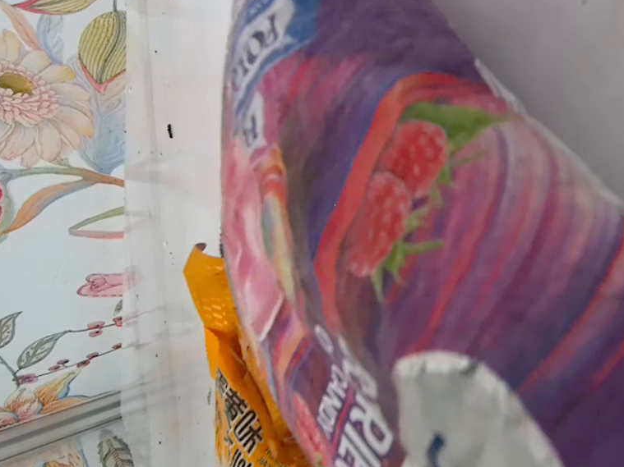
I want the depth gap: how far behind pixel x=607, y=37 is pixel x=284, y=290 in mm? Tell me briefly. Looks like 30 mm.
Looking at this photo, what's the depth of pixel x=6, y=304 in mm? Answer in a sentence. The depth is 684 mm.
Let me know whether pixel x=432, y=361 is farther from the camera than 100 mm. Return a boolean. false
